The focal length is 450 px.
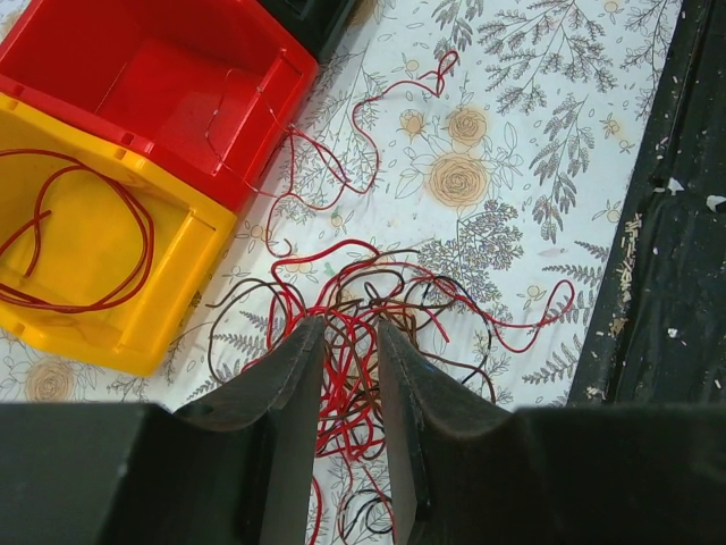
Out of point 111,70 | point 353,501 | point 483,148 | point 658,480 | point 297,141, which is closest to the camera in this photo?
point 658,480

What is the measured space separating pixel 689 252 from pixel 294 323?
0.856ft

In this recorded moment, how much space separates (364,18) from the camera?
0.346m

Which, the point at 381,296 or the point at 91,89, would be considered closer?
the point at 381,296

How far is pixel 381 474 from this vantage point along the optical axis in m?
0.277

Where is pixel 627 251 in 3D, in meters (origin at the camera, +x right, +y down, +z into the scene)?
(0.179, -0.016, 0.288)

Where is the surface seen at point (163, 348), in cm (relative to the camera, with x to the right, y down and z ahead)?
(-12.2, 4.6, 28.5)

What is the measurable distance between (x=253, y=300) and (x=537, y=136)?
228 millimetres

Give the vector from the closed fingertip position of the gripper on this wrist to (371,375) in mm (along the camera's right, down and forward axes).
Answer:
(13, 46, 141)

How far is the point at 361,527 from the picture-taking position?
0.272 metres

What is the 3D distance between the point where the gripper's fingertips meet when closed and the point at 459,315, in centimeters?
15.7

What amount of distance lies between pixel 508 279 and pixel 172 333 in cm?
22.1

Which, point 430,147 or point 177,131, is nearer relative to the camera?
point 430,147

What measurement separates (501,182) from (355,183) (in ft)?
0.332

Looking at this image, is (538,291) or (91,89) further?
(91,89)

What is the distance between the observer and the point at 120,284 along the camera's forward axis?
320mm

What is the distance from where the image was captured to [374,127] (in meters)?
0.325

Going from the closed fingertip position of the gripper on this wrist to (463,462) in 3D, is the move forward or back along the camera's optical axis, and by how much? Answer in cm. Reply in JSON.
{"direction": "back", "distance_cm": 10.6}

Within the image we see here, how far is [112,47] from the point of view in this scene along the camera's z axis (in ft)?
1.136

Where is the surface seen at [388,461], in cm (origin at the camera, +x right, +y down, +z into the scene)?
(0.7, 3.5, 8.5)

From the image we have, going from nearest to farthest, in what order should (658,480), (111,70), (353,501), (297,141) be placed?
(658,480)
(353,501)
(297,141)
(111,70)

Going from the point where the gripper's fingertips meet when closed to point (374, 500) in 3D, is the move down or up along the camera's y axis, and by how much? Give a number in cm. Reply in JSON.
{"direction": "down", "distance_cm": 12.0}

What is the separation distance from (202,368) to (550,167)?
0.276 m

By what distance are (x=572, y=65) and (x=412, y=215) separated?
0.521ft

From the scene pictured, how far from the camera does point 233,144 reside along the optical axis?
0.287 metres

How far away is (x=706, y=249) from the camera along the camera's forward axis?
0.281 metres

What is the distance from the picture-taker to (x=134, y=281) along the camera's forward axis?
32.3 cm
